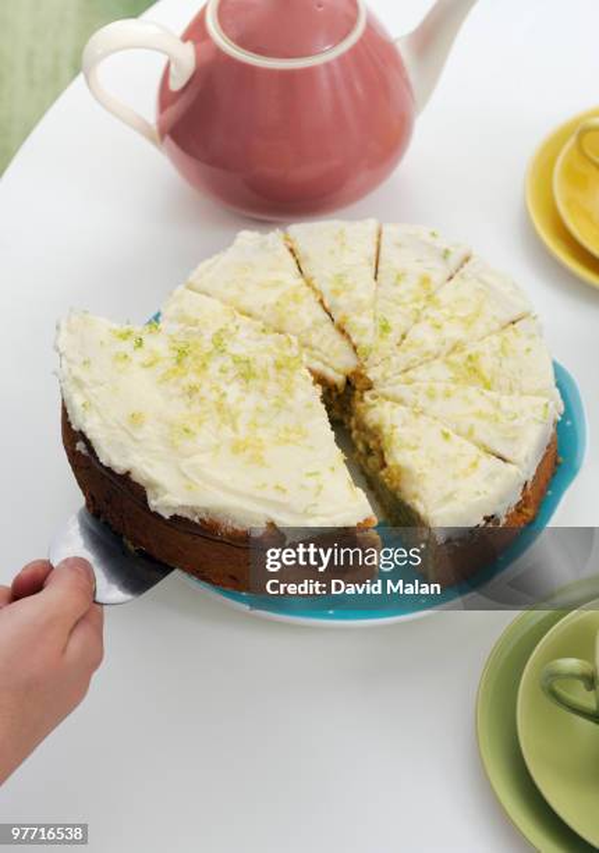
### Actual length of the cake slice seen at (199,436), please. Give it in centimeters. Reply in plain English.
The maximum extent of the cake slice seen at (199,436) is roughly 19.0 cm.

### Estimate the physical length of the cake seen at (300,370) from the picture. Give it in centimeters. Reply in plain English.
The longest visible dimension of the cake seen at (300,370) is 26.9 cm.

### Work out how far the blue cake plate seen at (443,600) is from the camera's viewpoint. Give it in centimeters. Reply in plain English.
The range from the camera to the blue cake plate seen at (443,600) is 90.3 cm.

